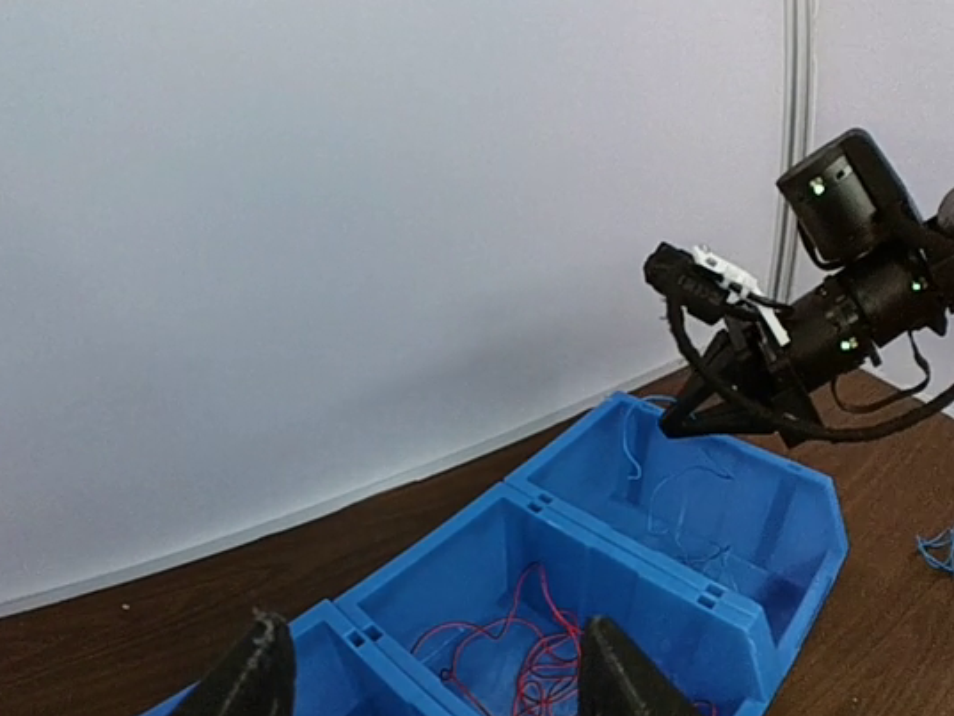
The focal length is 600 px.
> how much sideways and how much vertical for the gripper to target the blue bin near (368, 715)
left: 1.8 in, down: 11.8 in
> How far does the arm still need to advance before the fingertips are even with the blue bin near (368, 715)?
approximately 6.2 in
